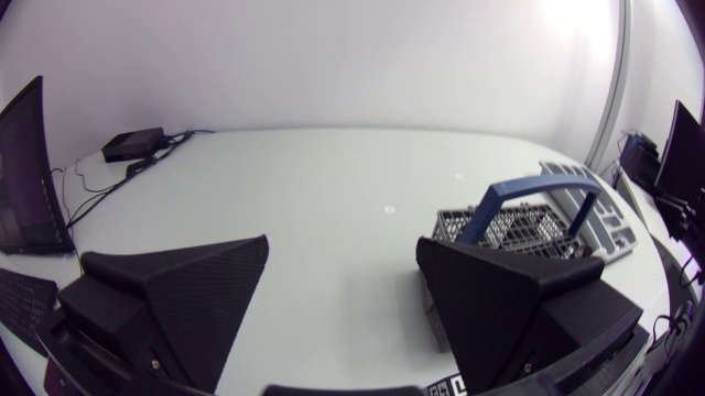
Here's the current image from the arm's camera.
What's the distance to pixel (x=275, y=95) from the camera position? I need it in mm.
702mm

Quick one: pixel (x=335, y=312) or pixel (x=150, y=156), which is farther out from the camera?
pixel (x=150, y=156)

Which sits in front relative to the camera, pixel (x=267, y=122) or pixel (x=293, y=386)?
pixel (x=293, y=386)

